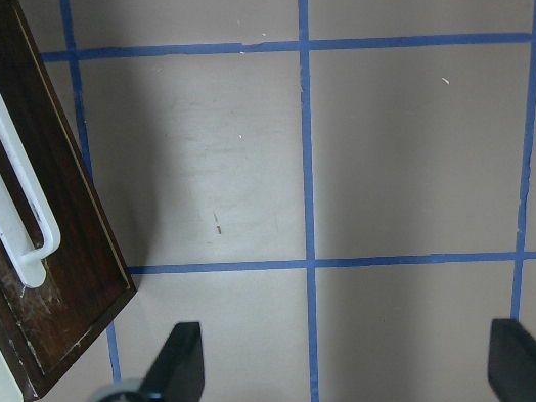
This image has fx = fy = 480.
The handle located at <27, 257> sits three hundred fifty-eight millimetres from the camera.
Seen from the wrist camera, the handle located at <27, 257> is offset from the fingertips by two hundred twenty-nine millimetres to the left.
